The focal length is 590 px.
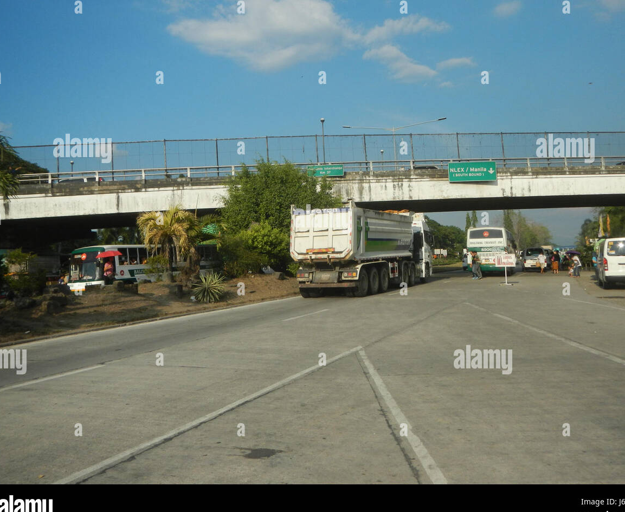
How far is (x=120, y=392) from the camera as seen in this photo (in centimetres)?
773

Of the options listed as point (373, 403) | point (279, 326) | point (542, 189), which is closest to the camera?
point (373, 403)

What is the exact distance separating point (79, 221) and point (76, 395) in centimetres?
3461

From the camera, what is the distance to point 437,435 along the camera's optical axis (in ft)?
18.0

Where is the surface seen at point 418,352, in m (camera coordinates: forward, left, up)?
(10.28, -1.85, -1.68)

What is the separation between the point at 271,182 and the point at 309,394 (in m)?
26.4

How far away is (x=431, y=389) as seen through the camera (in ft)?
24.7

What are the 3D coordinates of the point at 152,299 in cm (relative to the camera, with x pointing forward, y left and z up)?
(2125, 572, -156)

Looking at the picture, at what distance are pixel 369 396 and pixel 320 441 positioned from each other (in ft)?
6.25

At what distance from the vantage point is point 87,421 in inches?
250

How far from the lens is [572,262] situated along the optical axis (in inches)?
1795

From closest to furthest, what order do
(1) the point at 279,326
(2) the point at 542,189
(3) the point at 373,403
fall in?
(3) the point at 373,403 < (1) the point at 279,326 < (2) the point at 542,189

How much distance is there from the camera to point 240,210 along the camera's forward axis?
3310 cm

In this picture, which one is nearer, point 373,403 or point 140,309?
point 373,403

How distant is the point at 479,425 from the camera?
5.79 m

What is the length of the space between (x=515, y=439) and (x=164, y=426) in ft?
11.2

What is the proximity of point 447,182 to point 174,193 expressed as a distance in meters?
17.3

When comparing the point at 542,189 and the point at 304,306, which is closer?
the point at 304,306

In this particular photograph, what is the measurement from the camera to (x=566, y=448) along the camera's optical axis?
5.02 meters

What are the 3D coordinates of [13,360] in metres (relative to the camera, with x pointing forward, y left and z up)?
(10.94, 5.44, -1.90)

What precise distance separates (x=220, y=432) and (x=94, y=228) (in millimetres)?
44037

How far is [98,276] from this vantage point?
96.0 feet
